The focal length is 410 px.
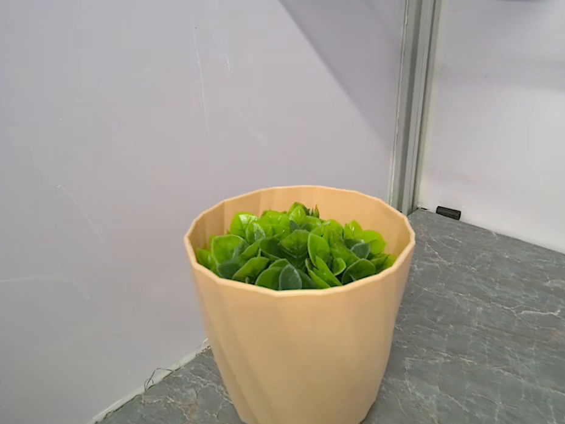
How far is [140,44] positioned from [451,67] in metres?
0.402

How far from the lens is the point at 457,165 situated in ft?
1.829

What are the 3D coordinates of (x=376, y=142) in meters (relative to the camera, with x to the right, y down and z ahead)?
(0.130, -0.086, 0.545)

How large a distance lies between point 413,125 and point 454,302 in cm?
26.9

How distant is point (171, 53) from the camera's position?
0.314 m

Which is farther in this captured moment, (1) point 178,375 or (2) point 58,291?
(1) point 178,375

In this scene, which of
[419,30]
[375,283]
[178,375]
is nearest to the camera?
[375,283]

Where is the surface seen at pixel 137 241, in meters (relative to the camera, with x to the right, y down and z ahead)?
(-0.106, 0.021, 0.324)

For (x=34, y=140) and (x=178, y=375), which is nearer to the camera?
(x=34, y=140)

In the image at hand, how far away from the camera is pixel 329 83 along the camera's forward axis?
45.4cm

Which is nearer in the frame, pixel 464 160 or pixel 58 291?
pixel 58 291

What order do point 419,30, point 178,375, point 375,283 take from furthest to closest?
point 419,30 > point 178,375 > point 375,283

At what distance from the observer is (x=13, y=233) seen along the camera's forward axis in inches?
10.49

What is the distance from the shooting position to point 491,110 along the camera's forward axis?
19.90 inches

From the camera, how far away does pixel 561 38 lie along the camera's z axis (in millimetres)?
433

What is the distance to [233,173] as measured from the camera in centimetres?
38.3

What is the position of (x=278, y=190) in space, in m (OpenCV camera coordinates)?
(0.000, -0.014, 0.304)

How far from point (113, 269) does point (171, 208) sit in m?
0.061

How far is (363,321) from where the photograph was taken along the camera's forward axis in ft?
0.683

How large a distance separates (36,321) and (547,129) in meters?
0.534

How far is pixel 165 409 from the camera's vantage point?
0.957 feet

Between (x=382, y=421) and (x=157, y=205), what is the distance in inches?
8.77
